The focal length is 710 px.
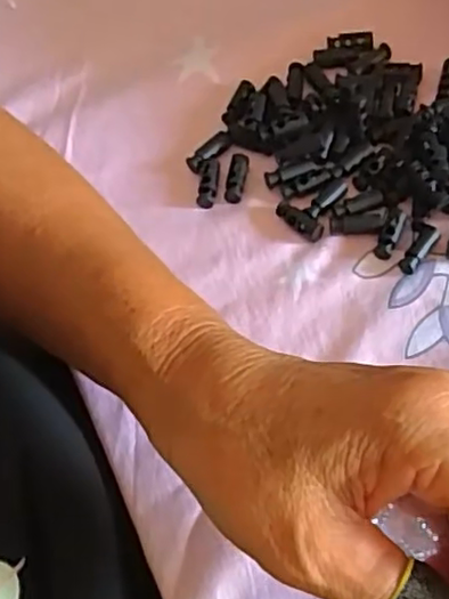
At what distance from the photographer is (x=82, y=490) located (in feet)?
0.990

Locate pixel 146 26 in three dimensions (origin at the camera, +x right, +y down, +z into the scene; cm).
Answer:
(-4.0, -14.7, 44.0)

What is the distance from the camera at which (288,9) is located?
16.62 inches

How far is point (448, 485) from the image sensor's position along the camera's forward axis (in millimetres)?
172

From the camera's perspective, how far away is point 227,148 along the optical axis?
1.248ft

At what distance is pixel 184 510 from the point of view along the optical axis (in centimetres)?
28.9

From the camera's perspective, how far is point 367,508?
18.9 cm

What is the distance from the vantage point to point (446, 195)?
1.102ft

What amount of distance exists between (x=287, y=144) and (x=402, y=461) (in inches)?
8.71

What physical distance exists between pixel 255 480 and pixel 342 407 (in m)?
0.031

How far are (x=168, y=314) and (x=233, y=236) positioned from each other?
129 millimetres

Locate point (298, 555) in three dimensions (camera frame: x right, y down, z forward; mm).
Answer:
(20, 68, 181)

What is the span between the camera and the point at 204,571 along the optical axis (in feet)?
0.891

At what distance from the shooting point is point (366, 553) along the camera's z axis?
182 mm

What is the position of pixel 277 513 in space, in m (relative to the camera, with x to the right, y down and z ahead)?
(0.014, 0.058, 0.185)

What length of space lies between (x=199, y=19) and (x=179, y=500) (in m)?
0.274
